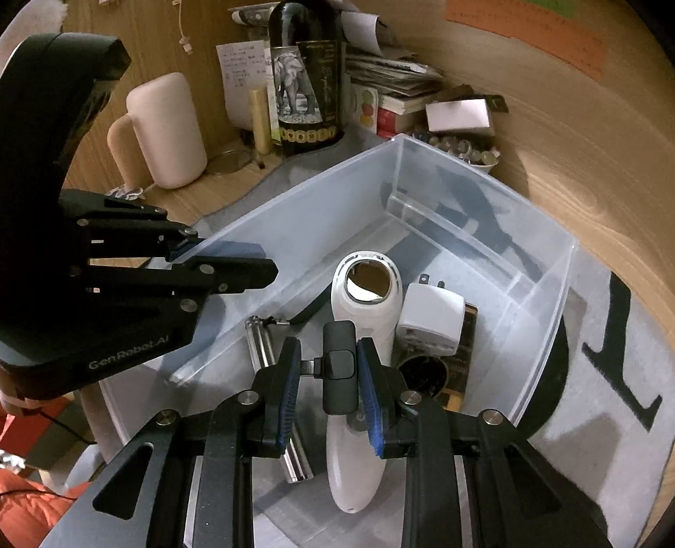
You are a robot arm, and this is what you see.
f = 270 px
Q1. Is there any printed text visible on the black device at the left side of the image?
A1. Yes, there is.

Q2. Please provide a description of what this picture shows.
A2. A black gripper holds a small dark object above a clear plastic bin containing a white handheld device, a white plug adapter and a metallic tube, with a mug, a bottle and stacked papers in the background.

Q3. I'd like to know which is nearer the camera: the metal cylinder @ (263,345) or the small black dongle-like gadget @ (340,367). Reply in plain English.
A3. Weighing the metal cylinder @ (263,345) against the small black dongle-like gadget @ (340,367) for camera distance, the nearer is the small black dongle-like gadget.

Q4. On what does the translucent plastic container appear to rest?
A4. It rests on a grey cloth or mat with large black markings, laid over a wooden surface.

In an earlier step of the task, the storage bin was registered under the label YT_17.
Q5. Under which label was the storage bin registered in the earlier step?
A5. The storage bin was registered under the label YT_17.

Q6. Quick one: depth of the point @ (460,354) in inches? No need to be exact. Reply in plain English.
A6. From the lens, the point @ (460,354) is about 6 inches away.

